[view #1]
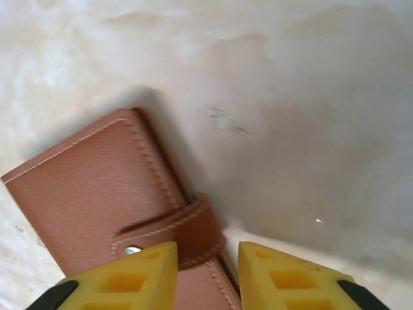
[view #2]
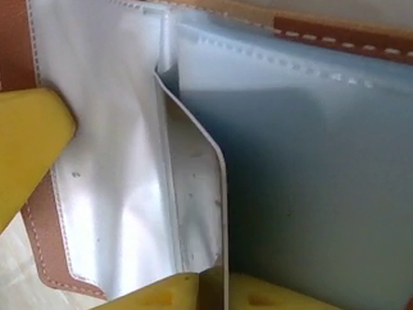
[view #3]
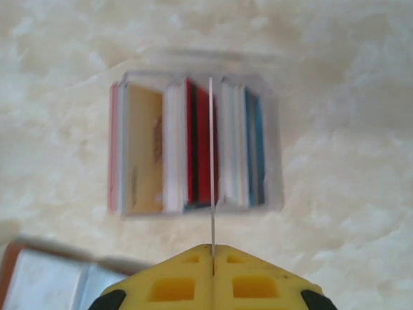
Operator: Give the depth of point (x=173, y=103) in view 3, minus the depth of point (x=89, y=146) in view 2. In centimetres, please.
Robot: 5.3 cm
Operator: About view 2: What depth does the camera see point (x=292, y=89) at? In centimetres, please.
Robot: about 7.6 cm
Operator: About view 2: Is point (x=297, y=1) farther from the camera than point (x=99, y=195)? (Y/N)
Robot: N
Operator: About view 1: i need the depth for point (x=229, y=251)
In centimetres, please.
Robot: about 11.0 cm
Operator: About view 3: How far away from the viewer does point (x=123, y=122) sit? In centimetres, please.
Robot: about 17.8 cm
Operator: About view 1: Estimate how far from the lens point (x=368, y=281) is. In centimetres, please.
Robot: about 9.8 cm
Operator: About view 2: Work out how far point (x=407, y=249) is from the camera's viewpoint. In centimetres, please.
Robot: about 6.9 cm
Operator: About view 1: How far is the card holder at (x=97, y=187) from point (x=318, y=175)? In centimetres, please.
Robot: about 8.4 cm
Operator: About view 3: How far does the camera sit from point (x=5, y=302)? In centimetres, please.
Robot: about 23.9 cm
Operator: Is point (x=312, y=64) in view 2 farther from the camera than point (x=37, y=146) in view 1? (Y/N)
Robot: N
